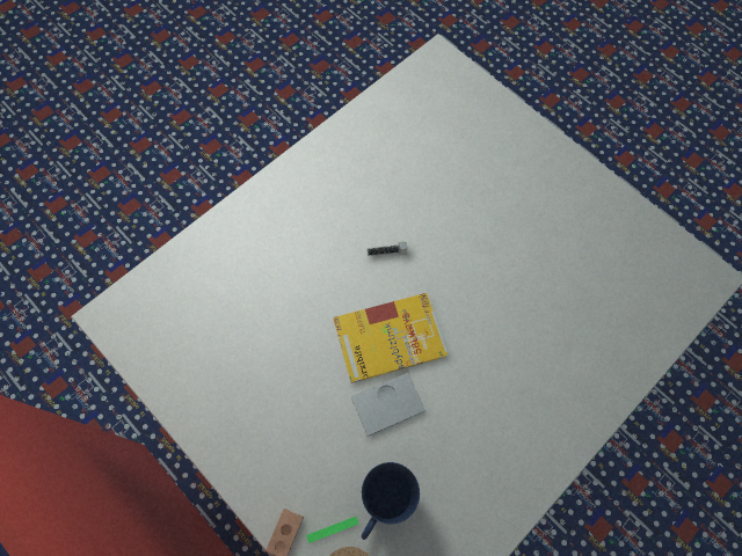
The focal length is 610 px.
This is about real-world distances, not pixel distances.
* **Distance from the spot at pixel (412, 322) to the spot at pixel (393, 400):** 148 millimetres
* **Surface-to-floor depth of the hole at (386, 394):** 6 millimetres
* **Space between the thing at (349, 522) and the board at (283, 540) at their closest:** 15 millimetres
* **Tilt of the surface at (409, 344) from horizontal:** 0 degrees
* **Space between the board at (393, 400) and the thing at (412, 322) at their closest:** 10 millimetres
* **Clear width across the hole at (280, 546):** 18 millimetres
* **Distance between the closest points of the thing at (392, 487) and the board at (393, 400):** 61 millimetres
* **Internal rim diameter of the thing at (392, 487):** 89 millimetres
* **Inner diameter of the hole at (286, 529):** 18 millimetres
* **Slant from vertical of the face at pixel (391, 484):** 90 degrees
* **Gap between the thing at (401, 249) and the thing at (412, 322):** 85 millimetres
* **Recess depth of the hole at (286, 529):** 13 millimetres
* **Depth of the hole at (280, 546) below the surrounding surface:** 8 millimetres
